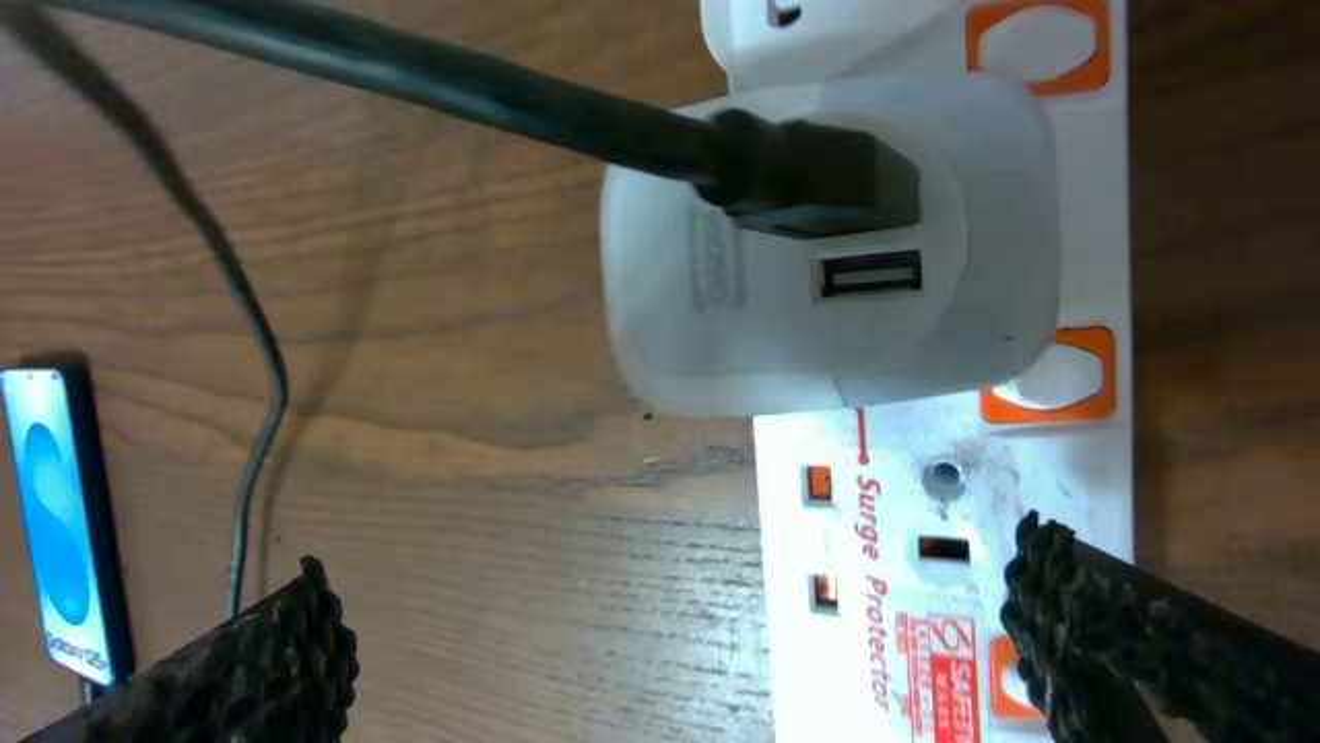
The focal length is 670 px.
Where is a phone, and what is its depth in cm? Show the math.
Pixel: (48, 391)
Endpoints: (43, 367), (95, 681)
Size in pixels = sqrt((95 - 43)^2 + (681 - 367)^2) = 318 px
Physical size ≈ 15.5 cm
Distance = focal length * physical size / size in pixels = 670 * 15.5 / 318 = 32.7 cm
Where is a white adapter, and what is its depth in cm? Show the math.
Pixel: (768, 322)
Endpoints: (602, 262), (1059, 227)
Size in pixels = sqrt((1059 - 602)^2 + (262 - 227)^2) = 458 px
Physical size ≈ 6.6 cm
Distance = focal length * physical size / size in pixels = 670 * 6.6 / 458 = 9.7 cm
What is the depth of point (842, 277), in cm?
9.1
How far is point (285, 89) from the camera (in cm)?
22.5
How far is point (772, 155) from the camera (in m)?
0.059
